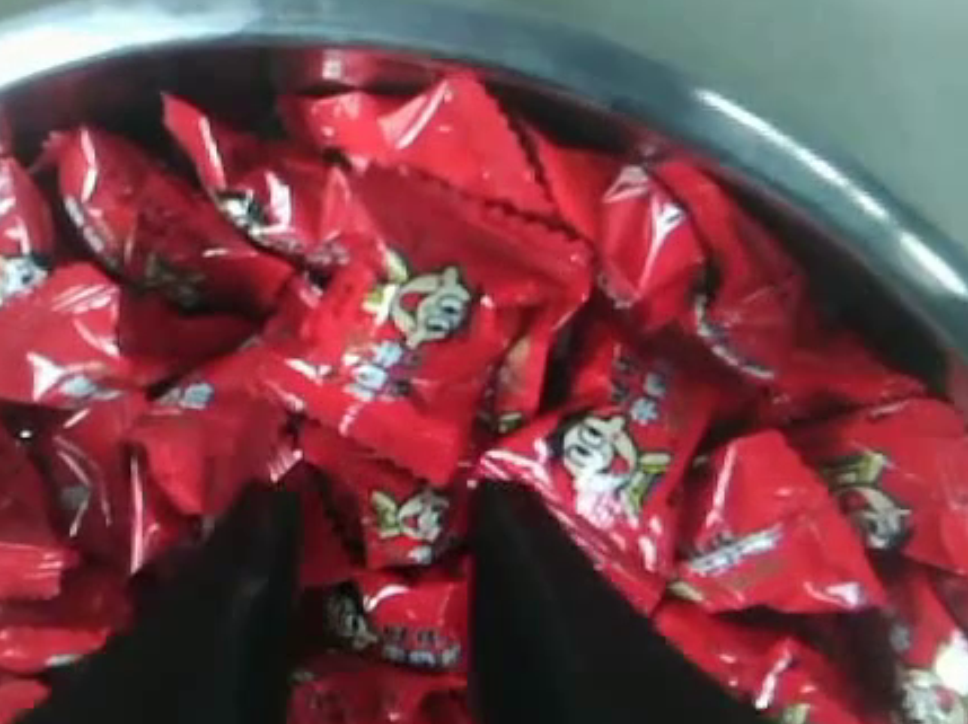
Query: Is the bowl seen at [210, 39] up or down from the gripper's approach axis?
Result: up
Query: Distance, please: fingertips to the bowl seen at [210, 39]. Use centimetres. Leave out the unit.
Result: 6.5
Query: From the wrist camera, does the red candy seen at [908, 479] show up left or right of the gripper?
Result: right
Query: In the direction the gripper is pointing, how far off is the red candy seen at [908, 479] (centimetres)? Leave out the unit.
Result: 2.7
